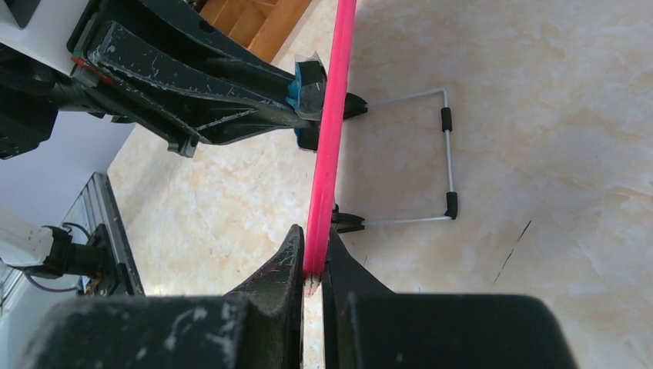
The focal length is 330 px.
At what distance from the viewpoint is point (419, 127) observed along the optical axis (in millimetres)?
381

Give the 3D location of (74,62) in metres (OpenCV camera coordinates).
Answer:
(-0.129, -0.063, 0.168)

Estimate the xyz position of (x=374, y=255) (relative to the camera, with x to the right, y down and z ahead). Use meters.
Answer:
(0.052, 0.075, 0.365)

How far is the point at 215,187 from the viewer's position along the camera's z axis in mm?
566

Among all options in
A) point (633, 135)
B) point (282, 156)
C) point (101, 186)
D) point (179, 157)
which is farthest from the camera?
point (101, 186)

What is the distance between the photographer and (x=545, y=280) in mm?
272

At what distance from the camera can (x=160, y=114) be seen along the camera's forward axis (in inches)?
8.17

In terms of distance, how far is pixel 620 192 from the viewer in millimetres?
262

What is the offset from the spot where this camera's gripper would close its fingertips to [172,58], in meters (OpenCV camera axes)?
(-0.080, -0.091, 0.031)

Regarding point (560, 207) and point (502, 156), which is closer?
point (560, 207)

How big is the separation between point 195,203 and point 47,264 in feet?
0.991

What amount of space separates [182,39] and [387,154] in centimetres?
26.1

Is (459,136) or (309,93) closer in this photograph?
(309,93)

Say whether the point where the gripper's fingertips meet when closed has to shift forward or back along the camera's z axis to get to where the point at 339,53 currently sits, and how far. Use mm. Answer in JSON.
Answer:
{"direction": "back", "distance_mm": 48}

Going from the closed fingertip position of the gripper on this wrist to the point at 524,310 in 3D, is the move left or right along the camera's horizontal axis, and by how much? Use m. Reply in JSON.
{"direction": "right", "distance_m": 0.024}

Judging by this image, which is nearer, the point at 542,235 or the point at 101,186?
the point at 542,235

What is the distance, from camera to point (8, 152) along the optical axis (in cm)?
26.1

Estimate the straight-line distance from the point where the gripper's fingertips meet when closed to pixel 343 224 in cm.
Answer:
23.5

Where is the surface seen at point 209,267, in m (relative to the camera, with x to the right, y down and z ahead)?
(-0.182, 0.126, 0.514)

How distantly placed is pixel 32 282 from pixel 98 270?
0.369 m

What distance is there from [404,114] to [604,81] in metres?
0.186

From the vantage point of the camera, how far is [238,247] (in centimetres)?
49.1

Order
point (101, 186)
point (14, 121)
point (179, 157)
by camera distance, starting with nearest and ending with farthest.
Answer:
point (14, 121)
point (179, 157)
point (101, 186)

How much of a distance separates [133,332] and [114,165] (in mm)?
972

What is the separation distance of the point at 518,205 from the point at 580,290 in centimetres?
8.1

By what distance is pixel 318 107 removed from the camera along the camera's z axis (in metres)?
0.187

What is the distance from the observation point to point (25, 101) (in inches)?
9.49
